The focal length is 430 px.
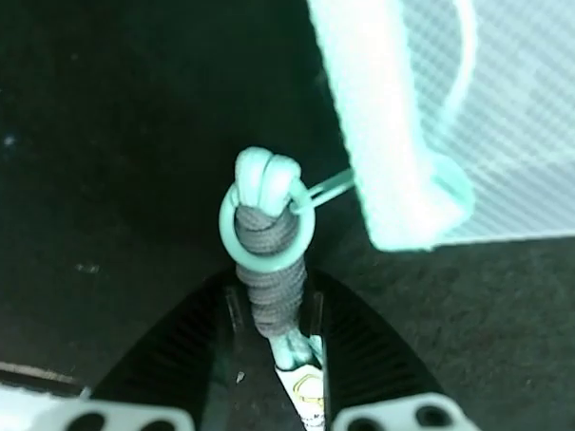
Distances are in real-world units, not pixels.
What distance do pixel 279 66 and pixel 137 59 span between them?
0.120 ft

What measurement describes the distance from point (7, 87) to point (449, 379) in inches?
7.05

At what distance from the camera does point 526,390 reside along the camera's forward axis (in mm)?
166

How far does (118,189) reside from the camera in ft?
0.447

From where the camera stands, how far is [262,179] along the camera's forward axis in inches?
4.05

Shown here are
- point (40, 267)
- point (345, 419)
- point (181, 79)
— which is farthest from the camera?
point (40, 267)

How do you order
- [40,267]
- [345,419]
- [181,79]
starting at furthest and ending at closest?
1. [40,267]
2. [181,79]
3. [345,419]

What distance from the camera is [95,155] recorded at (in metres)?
0.130

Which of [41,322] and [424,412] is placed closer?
[424,412]

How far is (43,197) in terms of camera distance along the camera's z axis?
0.472 feet

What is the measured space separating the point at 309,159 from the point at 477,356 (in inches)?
3.94

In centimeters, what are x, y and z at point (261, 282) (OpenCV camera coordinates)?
(-0.7, 1.8, 11.5)

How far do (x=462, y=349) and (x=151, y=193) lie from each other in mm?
122

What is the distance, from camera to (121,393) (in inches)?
3.30

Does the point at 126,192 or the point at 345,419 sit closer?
the point at 345,419

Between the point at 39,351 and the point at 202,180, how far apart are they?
14.1cm

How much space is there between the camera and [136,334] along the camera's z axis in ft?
0.601

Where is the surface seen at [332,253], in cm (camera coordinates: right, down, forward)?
(1.4, 1.2, 14.0)

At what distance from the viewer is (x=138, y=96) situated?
0.115 meters

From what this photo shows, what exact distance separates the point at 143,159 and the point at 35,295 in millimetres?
94

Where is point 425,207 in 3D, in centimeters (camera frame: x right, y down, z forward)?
(3.4, -0.2, 10.7)

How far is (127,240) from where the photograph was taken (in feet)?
0.492
